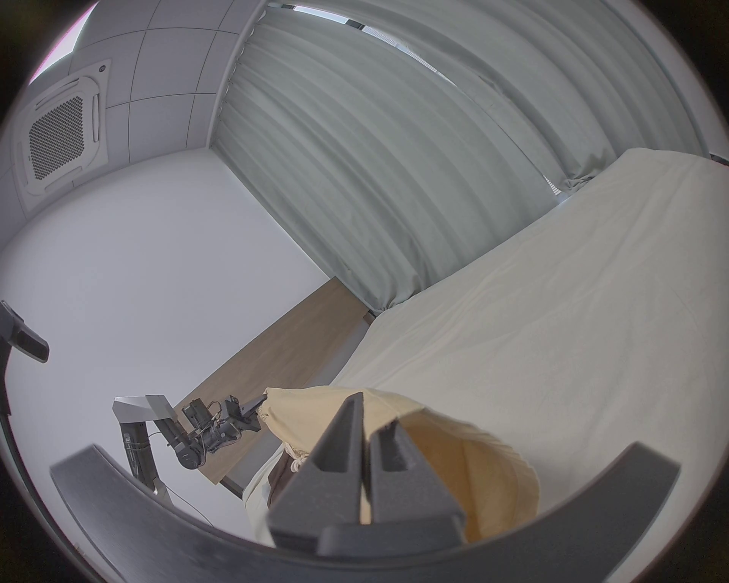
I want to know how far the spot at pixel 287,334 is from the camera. The spot at pixel 287,334 sits about 114.0 centimeters away.
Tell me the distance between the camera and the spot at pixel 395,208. The camera is 111.6 centimeters from the spot at pixel 395,208.
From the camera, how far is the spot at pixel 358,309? 153.5 centimeters or so.
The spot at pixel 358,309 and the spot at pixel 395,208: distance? Somewhere around 79.2 centimeters.
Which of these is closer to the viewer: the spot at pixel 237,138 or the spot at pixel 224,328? The nearer one is the spot at pixel 224,328.
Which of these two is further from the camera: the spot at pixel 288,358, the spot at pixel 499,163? The spot at pixel 288,358 is further away.
